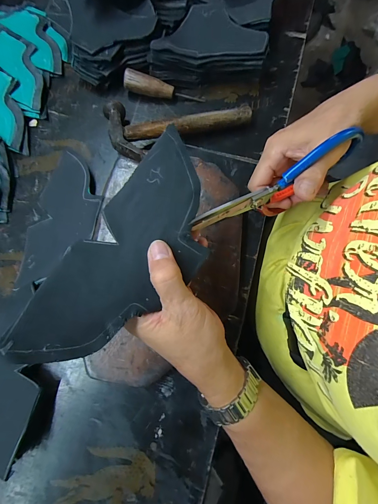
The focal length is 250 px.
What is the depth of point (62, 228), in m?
0.315
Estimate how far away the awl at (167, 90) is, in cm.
35.6
